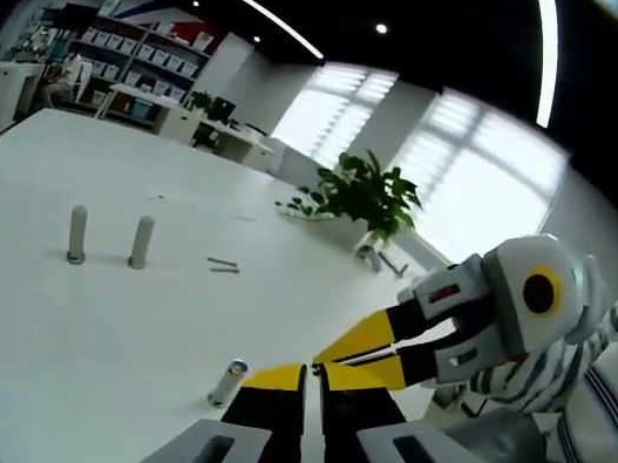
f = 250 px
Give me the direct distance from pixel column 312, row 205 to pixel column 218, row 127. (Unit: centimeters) 261.6 centimeters
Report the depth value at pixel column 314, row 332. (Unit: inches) 14.0 inches
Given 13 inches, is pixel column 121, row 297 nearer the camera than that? yes
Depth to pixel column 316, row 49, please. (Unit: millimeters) 3308 millimeters
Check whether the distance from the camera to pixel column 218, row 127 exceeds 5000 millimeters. no
